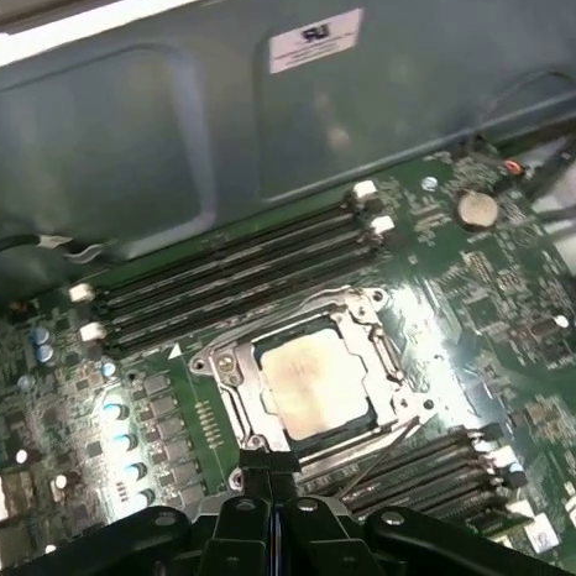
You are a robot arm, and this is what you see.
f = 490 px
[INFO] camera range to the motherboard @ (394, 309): 24.4 cm
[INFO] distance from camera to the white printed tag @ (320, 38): 15.6 cm
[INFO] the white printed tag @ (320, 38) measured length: 3.1 cm
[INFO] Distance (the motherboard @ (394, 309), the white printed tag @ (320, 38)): 13.7 cm
